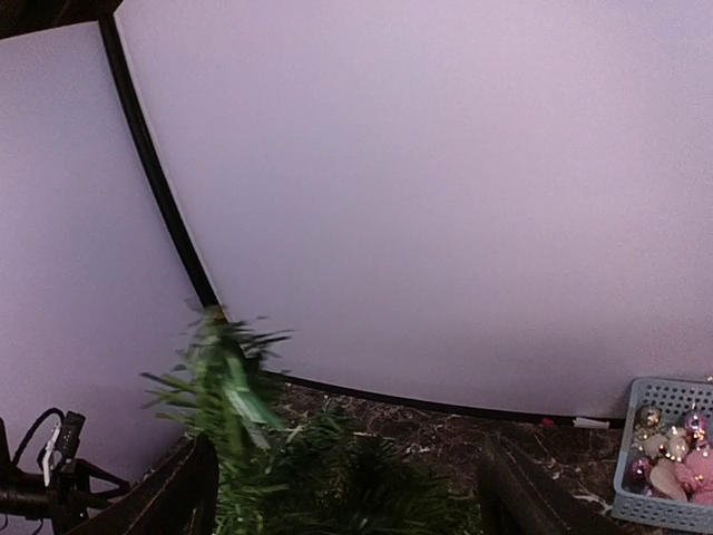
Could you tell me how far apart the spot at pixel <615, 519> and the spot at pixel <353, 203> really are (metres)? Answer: 0.599 metres.
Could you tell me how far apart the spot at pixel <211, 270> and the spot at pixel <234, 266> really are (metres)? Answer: 0.092 metres.
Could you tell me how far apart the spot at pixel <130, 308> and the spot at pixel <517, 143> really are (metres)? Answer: 0.774 metres.
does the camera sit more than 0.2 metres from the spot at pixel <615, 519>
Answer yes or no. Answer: Yes.
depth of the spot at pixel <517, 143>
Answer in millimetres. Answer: 410 millimetres.
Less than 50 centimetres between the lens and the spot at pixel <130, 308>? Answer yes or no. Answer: No.
